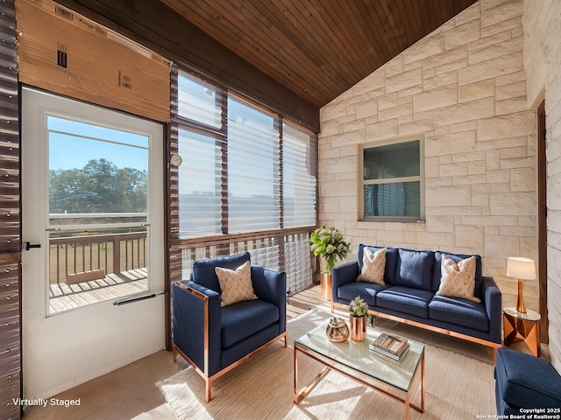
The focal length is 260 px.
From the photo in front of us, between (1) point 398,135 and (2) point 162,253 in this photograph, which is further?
(1) point 398,135

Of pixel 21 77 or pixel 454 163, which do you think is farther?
pixel 454 163

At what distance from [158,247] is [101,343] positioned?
35.0 inches

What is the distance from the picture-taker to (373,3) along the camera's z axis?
110 inches

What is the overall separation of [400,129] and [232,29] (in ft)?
8.54

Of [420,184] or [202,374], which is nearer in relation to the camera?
[202,374]

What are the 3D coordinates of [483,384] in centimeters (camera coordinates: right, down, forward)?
(160, 138, 201)

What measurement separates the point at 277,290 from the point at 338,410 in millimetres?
1044

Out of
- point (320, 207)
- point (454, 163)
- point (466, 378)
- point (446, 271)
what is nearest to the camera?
point (466, 378)

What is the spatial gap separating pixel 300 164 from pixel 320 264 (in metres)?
1.85

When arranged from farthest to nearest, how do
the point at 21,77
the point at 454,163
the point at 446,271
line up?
1. the point at 454,163
2. the point at 446,271
3. the point at 21,77

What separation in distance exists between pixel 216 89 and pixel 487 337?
3.70 m

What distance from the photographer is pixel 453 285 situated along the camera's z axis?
8.80ft

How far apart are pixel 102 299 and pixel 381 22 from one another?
4208mm

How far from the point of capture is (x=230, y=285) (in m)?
2.46

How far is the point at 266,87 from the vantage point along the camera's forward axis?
3510mm

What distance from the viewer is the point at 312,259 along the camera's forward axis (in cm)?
464

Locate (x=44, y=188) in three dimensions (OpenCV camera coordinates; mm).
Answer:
(-1744, -159, 1884)

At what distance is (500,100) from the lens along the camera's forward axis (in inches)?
119

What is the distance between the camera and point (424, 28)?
342 centimetres

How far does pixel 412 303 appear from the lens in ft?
8.81

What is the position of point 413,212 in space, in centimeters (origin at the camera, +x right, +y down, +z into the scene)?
(197, 3, 378)

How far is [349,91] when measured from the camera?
425 centimetres
